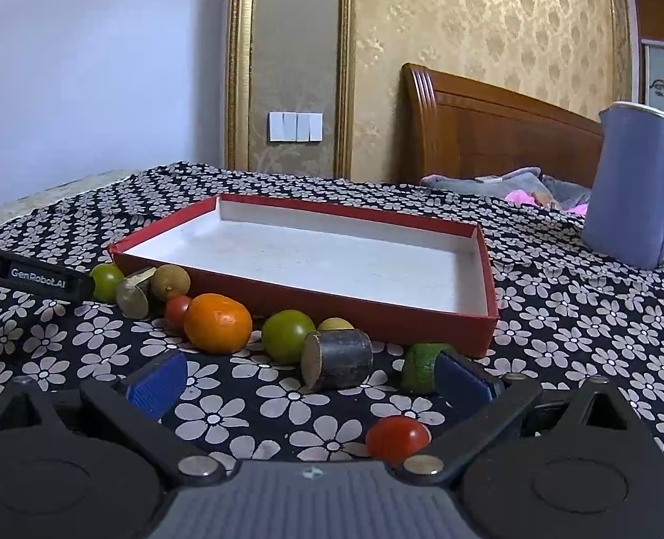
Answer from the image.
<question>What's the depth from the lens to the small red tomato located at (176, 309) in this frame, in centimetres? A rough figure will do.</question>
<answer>Depth: 25 cm.</answer>
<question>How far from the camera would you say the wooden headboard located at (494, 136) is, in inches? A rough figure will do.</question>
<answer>56 in.</answer>
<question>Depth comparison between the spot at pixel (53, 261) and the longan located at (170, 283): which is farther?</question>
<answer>Probably the spot at pixel (53, 261).</answer>
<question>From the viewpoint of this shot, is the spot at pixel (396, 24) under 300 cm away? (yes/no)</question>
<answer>yes</answer>
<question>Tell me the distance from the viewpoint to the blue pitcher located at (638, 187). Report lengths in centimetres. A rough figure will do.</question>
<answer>The blue pitcher located at (638, 187) sits about 40 cm away.</answer>
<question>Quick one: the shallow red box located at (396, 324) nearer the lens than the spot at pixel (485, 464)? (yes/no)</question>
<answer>no</answer>
